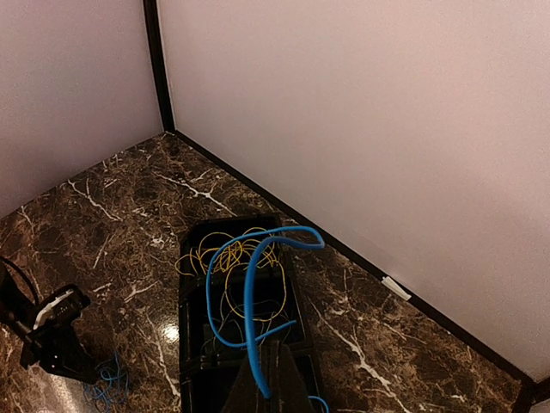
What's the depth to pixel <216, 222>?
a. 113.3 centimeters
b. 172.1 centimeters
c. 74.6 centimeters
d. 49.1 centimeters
d
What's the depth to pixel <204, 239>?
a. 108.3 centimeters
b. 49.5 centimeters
b
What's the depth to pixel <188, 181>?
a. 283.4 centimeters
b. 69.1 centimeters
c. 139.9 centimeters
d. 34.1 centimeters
b
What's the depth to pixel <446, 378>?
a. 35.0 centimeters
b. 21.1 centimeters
a
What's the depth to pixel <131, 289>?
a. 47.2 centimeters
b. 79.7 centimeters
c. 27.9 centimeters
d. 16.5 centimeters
a
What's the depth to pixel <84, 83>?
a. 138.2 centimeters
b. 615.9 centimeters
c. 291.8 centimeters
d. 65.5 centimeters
d
